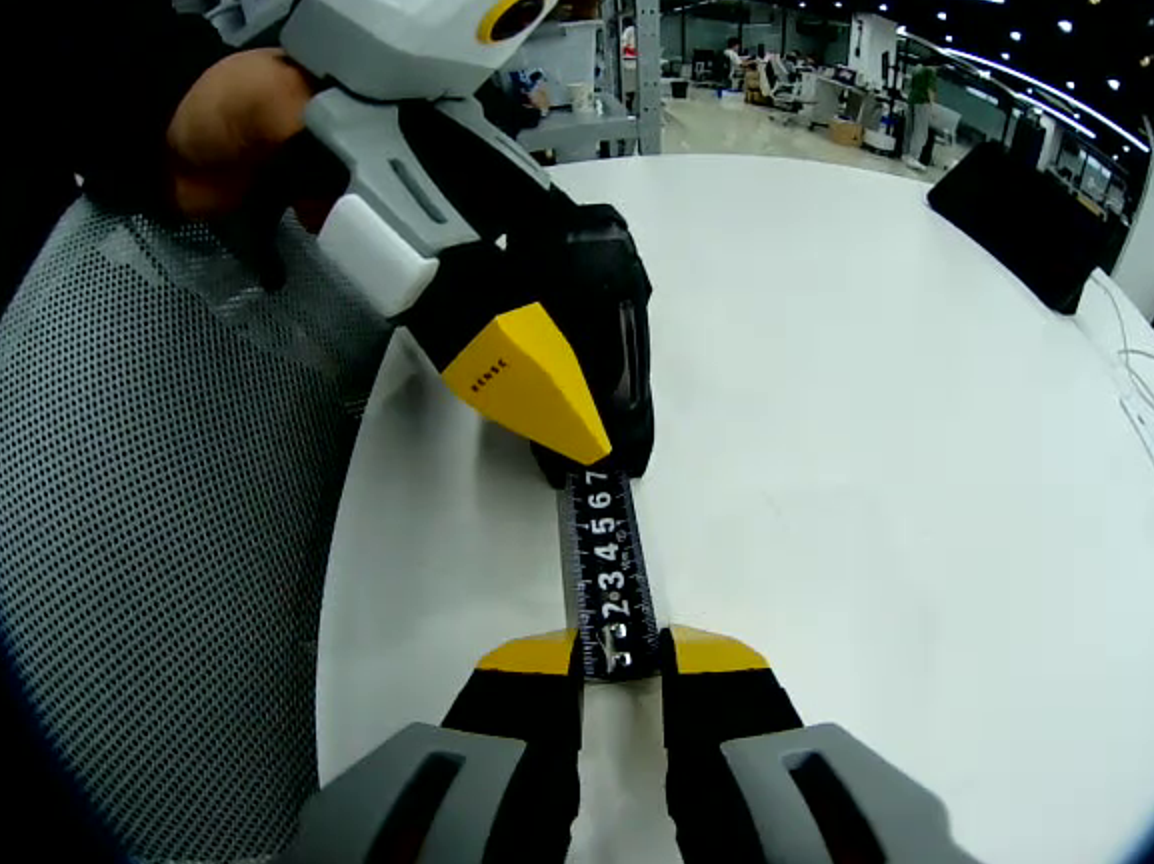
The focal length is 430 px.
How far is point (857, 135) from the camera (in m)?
2.81
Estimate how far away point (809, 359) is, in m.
0.20
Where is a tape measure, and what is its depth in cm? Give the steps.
Position in the image: (605, 569)
Endpoints: (569, 582), (644, 568)
Apparent size = √((644 - 569)² + (582 - 568)²) = 76 px
Real size ≈ 2.3 cm
Depth = focal length × real size / apparent size = 430 × 2.3 / 76 = 13.0 cm
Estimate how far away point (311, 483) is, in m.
0.17
